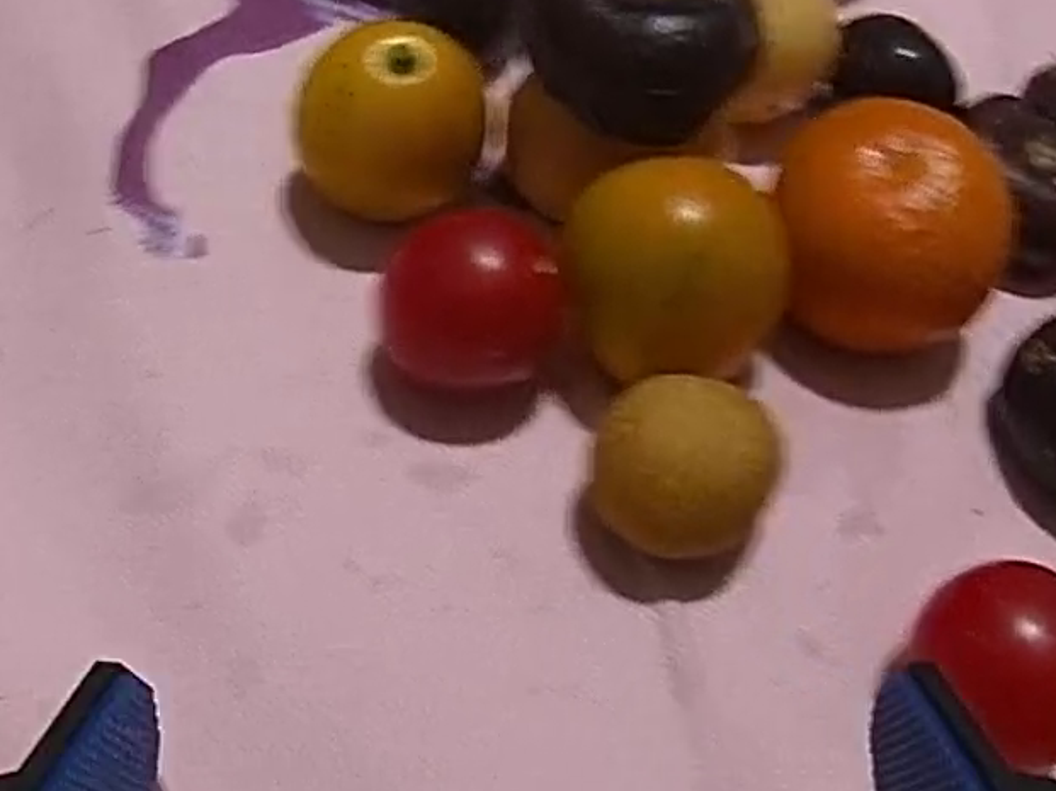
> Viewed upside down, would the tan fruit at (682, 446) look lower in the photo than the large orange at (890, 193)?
no
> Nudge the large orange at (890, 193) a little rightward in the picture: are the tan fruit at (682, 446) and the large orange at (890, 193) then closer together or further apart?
further apart
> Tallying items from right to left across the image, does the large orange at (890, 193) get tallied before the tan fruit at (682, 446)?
yes
